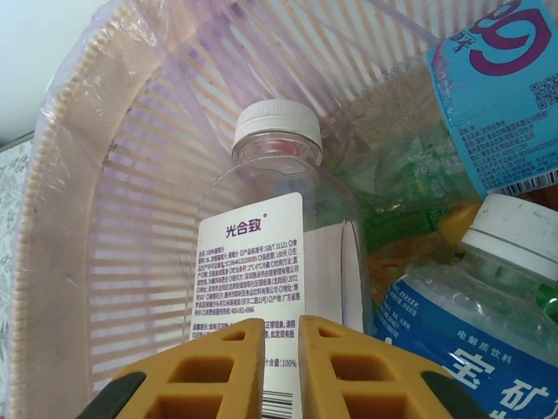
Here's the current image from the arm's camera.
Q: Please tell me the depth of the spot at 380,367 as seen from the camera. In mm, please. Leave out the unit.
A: 69
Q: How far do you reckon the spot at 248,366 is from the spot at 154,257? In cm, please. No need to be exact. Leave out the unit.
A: 9
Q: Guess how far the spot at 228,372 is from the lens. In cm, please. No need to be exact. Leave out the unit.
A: 7
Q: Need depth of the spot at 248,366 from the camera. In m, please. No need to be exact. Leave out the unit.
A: 0.07
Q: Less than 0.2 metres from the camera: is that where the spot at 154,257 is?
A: Yes.
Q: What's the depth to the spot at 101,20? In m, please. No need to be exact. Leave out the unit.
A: 0.10
